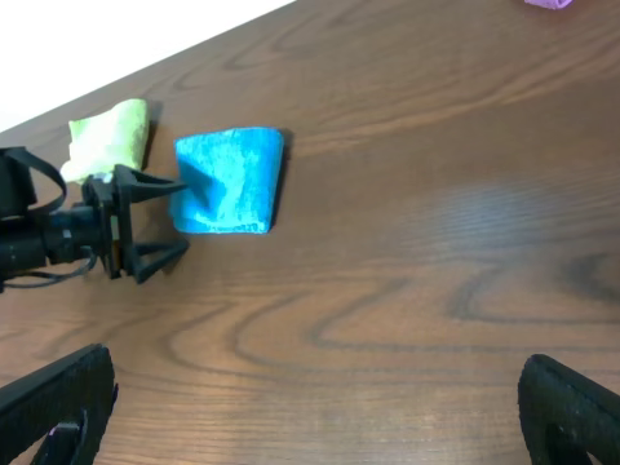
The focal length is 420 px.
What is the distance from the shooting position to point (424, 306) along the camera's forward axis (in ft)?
1.232

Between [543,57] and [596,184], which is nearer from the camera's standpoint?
[596,184]

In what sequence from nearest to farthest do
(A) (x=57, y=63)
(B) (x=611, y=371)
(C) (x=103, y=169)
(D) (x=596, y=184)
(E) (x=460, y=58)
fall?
(B) (x=611, y=371), (D) (x=596, y=184), (E) (x=460, y=58), (C) (x=103, y=169), (A) (x=57, y=63)

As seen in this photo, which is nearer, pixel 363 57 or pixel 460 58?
pixel 460 58

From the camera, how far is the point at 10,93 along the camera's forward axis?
939 millimetres

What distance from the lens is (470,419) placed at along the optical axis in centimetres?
32.0

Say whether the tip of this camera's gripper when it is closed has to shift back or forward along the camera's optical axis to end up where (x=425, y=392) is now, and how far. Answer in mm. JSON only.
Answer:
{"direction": "forward", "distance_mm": 248}

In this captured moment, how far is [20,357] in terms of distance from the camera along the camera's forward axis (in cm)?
59.9

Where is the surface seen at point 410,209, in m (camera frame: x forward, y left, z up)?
(0.426, -0.102, 0.023)

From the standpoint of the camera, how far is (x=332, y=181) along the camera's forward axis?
0.488m

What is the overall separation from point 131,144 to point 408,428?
0.571 m

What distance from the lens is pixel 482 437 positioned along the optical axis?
0.312 metres

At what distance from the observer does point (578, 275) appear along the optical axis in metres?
0.331

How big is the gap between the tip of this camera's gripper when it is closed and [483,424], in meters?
0.279

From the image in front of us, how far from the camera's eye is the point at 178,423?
0.434 metres

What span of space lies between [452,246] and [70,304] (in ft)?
1.737

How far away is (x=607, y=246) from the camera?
33.2 centimetres

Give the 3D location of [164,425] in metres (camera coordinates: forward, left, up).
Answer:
(0.440, 0.152, -0.203)

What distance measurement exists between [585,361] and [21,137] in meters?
1.141

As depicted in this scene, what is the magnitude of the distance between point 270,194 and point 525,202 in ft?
0.891

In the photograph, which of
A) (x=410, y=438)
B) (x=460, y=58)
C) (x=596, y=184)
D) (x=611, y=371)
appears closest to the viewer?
(x=611, y=371)

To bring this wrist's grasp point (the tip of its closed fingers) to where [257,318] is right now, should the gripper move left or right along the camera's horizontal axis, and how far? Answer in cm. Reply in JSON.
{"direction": "left", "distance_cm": 5.6}

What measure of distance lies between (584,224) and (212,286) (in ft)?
1.257

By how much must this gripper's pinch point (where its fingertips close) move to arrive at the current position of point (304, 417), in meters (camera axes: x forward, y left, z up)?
(0.283, 0.006, -0.133)

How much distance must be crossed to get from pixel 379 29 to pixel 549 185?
334 mm

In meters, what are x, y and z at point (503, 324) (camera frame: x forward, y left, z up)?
(0.340, -0.158, -0.075)

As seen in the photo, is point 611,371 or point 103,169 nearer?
point 611,371
